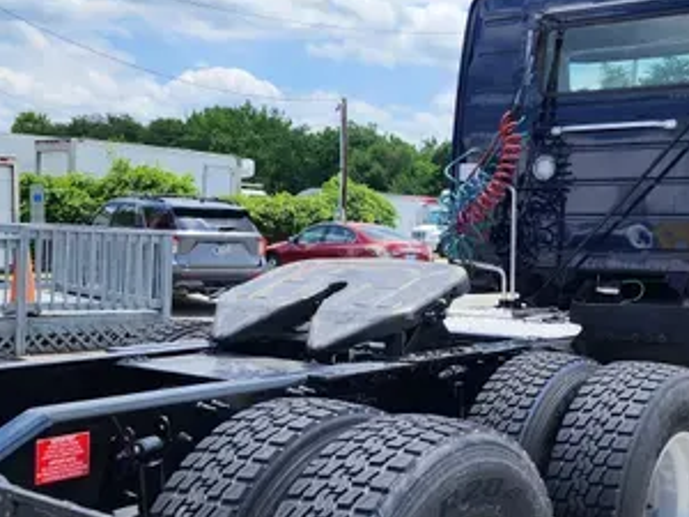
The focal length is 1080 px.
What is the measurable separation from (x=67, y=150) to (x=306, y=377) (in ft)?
126

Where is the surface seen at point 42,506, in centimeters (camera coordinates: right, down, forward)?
(-57, 47, 208)

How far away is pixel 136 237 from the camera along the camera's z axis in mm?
11817

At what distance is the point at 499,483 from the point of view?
259cm

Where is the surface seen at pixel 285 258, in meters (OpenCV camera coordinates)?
(-1.15, 0.01, 21.50)

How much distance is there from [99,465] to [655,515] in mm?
2025

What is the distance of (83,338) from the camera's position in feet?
38.1

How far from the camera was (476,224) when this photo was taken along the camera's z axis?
6.68 metres

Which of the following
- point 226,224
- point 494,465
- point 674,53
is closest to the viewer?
point 494,465

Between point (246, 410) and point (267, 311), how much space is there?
1024 millimetres

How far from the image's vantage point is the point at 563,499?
3323 millimetres

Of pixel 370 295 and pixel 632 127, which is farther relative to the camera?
pixel 632 127

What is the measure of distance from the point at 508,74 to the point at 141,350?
3624 millimetres

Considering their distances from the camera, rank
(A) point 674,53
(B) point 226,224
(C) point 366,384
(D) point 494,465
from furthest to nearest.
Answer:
1. (B) point 226,224
2. (A) point 674,53
3. (C) point 366,384
4. (D) point 494,465

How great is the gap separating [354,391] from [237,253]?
12022 millimetres

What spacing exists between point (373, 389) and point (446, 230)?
3349mm

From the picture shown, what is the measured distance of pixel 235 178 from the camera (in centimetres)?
4575

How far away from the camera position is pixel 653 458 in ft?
11.3

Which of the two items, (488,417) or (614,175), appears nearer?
(488,417)

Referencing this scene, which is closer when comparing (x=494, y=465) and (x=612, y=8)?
(x=494, y=465)

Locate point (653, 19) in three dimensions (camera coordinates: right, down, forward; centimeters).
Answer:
(175, -135, 614)

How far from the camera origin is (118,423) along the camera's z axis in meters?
2.74

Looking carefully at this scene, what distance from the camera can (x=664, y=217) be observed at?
5974mm
